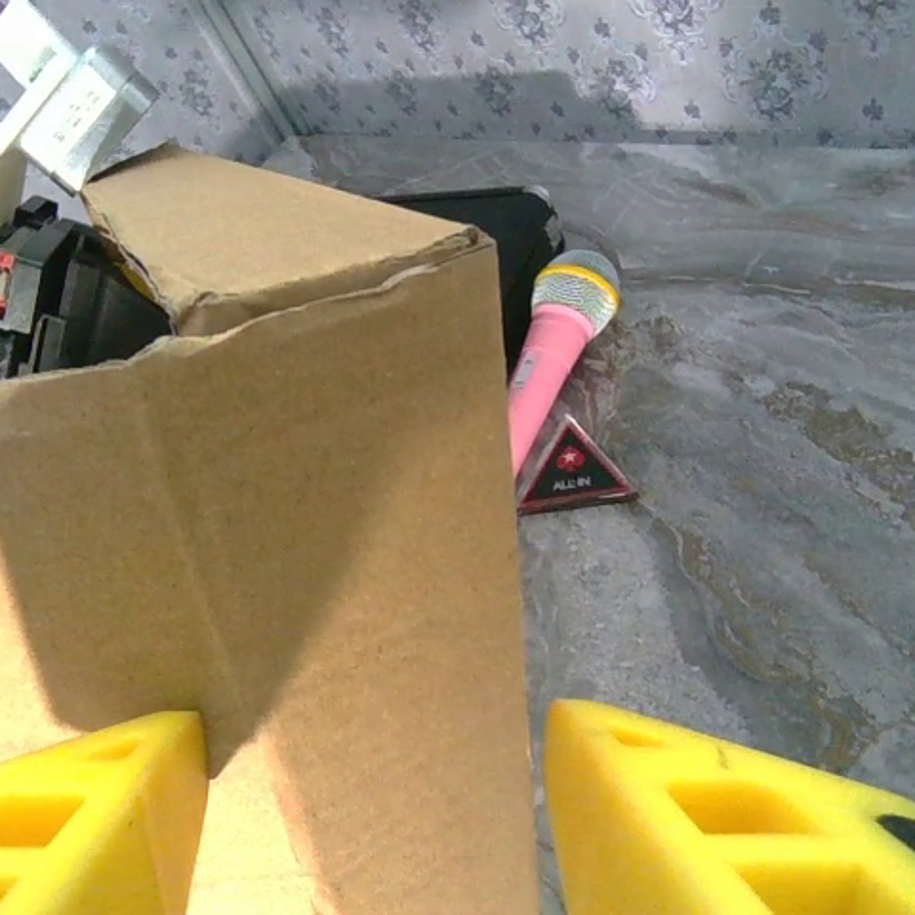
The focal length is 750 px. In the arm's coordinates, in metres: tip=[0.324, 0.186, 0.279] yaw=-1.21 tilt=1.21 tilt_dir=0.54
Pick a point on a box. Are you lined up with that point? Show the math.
Box: at (246, 525)
Going straight down, the gripper lands at: (424, 780)
Offset right in the image ≈ -0.001 m
Offset up in the image ≈ 0.014 m
Image right, in the arm's axes = (cos(yaw), sin(yaw)) = (cos(-1.21), sin(-1.21)) = (0.353, -0.936)
Image up, in the arm's axes = (-sin(yaw), cos(yaw)) = (0.936, 0.353)
Move = offset right × image right + offset up × image up = -0.001 × (0.353, -0.936) + 0.014 × (0.936, 0.353) = (0.013, 0.006) m
Goal = tip + move = (0.324, 0.186) + (0.013, 0.006) = (0.337, 0.192) m
Length of the move = √(0.013² + 0.006²) = 0.014 m
Lined up (within 0.02 m)? 0.014 < 0.02, so yes
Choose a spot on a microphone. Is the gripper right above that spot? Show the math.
Microphone: at (578, 284)
Going straight down, the gripper lands at: (424, 780)
Offset right in the image ≈ 0.045 m
Offset up in the image ≈ 0.331 m
Image right, in the arm's axes = (cos(yaw), sin(yaw)) = (cos(-1.21), sin(-1.21)) = (0.353, -0.936)
Image up, in the arm's axes = (-sin(yaw), cos(yaw)) = (0.936, 0.353)
Move = offset right × image right + offset up × image up = 0.045 × (0.353, -0.936) + 0.331 × (0.936, 0.353) = (0.326, 0.075) m
Goal = tip + move = (0.324, 0.186) + (0.326, 0.075) = (0.650, 0.261) m
Length of the move = √(0.326² + 0.075²) = 0.335 m
Lined up (within 0.02 m)? 0.335 ≥ 0.02, so no
